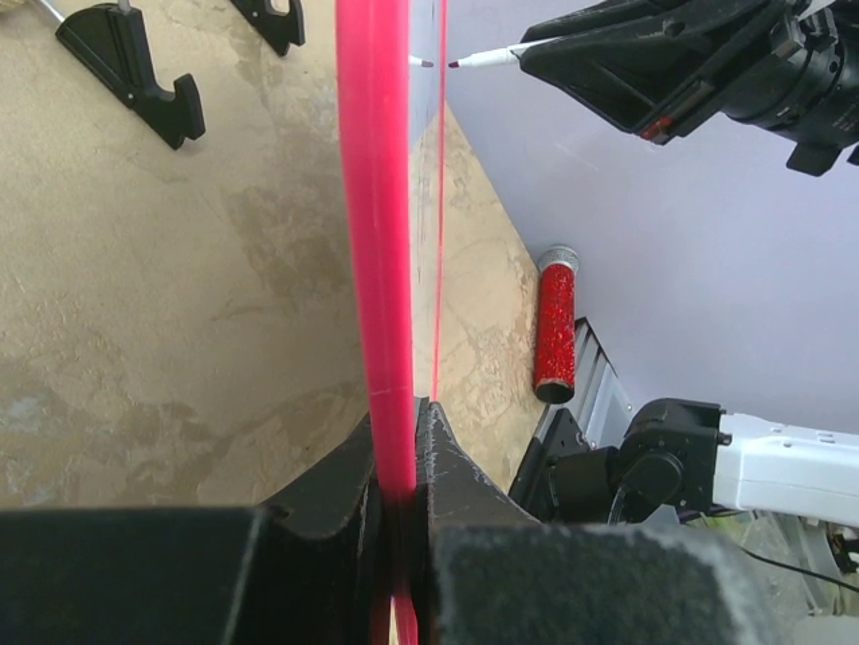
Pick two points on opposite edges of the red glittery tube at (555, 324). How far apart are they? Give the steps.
Actual span ≈ 3.8 cm
Opposite edges: (539, 324), (574, 325)
Span in pixels = √((574 - 539)² + (325 - 324)²) = 35 px
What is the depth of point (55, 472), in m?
0.195
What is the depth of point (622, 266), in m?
0.657
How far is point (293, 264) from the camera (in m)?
0.329
